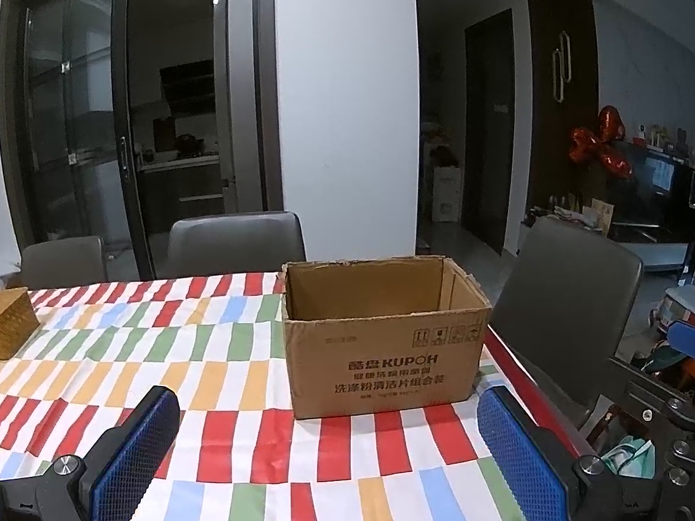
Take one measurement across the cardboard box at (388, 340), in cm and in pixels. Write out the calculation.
Physical size ≈ 20.5 cm
Edge pixels: (384, 259), (392, 411)
Apparent size = √((392 - 384)² + (411 - 259)²) = 152 px
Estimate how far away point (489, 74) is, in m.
2.596
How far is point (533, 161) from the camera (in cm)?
219.4
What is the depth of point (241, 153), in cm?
158.9
